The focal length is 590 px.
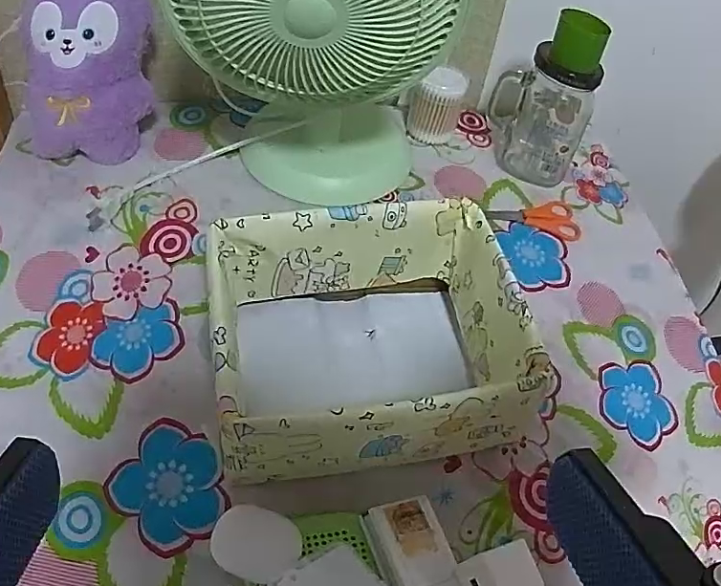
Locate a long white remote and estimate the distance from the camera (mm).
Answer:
(432,574), 328 mm

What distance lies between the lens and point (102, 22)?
45.5 centimetres

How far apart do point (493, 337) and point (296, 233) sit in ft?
0.505

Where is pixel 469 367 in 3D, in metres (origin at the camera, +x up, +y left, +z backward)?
(-0.057, -0.085, -0.446)

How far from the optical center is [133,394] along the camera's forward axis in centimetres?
39.7

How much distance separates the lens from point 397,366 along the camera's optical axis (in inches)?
17.23

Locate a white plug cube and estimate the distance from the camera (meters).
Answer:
[504, 584], 0.315 meters

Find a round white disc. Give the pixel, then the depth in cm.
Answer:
[257, 543], 32.6 cm

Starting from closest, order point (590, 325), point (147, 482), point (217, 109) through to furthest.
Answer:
point (147, 482), point (590, 325), point (217, 109)

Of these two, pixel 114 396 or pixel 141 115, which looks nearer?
pixel 114 396

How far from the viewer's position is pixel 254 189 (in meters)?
0.546

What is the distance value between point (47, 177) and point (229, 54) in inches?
10.44

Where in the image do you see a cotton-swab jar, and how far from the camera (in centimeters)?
(437, 105), 58.8 centimeters

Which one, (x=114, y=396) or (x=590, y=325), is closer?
(x=114, y=396)

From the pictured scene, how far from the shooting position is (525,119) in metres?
0.557

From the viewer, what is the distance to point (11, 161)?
1.734 ft

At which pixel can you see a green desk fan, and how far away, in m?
(317,10), 0.345 m

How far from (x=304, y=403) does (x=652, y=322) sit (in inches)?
13.37

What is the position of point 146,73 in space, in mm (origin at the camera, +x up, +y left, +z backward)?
(244, 232, -585)

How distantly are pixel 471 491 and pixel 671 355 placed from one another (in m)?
0.248

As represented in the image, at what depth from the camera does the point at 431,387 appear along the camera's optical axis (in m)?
0.430

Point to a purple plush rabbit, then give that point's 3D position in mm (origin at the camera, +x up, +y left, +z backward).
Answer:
(88, 53), at (219, 244, -461)

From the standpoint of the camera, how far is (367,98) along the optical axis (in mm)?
448
